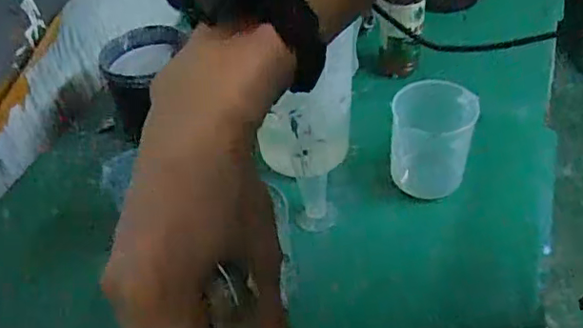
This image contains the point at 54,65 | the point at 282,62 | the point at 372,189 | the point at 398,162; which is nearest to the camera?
the point at 282,62

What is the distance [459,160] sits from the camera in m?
0.641

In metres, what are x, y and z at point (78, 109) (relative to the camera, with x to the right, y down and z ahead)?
(-0.324, -0.083, 0.851)

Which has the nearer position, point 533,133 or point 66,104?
point 533,133

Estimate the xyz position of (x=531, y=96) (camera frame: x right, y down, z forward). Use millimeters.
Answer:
(317, -89, 740)

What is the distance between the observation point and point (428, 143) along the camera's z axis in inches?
24.41

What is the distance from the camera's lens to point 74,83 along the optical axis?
0.832m

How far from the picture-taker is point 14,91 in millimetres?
730

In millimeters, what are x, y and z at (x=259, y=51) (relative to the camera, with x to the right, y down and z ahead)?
(-15, -53, 266)

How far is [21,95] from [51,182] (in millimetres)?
124

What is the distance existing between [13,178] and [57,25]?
0.724 feet

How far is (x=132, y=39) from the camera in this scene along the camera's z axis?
769 millimetres

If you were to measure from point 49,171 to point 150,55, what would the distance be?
0.212 metres

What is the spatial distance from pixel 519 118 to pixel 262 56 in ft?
1.864

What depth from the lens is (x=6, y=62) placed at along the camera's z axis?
0.721 meters

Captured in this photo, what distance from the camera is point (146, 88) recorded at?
71.5 cm

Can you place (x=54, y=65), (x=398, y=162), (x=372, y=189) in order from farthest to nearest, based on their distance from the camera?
(x=54, y=65)
(x=372, y=189)
(x=398, y=162)

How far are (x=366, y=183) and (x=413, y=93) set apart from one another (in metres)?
0.133

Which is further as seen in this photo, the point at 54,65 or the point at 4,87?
the point at 54,65

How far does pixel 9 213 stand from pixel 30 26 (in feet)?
0.819

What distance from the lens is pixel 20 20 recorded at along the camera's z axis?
72.7cm

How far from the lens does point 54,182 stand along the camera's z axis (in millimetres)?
778
